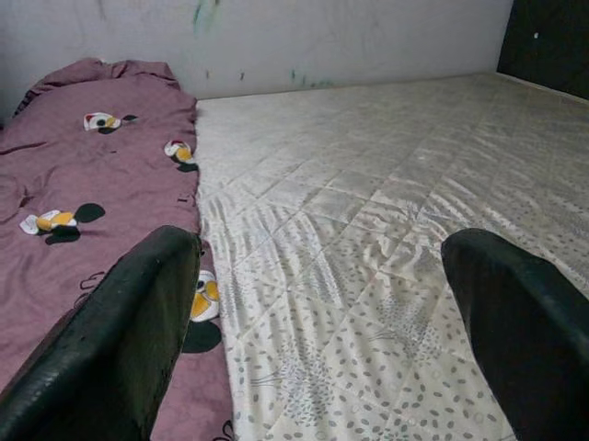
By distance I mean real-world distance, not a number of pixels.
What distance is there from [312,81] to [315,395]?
46.72 inches

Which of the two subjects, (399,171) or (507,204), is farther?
(399,171)

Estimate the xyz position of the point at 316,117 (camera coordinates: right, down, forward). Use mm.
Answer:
(59, -294, 1113)

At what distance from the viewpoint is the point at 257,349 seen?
44.2cm

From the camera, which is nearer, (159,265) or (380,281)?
(159,265)

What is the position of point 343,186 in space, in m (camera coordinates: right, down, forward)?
(0.096, -0.059, 0.756)

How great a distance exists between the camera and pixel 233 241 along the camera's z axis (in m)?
0.617

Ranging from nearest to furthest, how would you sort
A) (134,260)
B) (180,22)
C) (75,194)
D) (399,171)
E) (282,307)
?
(134,260) < (282,307) < (75,194) < (399,171) < (180,22)

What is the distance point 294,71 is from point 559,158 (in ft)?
2.831

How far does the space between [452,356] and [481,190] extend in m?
0.416

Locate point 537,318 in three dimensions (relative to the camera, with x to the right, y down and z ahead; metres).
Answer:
(0.043, 0.018, 0.067)

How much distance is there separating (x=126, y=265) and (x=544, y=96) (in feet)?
4.876

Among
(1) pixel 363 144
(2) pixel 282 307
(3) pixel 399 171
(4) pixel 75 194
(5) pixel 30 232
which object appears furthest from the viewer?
(1) pixel 363 144

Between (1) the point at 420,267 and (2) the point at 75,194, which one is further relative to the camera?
(2) the point at 75,194

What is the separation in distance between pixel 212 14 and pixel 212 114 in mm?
328

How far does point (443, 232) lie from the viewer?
2.030 ft

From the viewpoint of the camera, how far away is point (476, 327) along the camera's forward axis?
89mm

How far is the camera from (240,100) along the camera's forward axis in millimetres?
1262

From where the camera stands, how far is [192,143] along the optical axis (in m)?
0.938

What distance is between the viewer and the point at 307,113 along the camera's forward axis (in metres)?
1.139

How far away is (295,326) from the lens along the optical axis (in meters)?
0.467

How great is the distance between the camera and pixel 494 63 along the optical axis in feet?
4.874

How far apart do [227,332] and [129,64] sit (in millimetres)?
1030
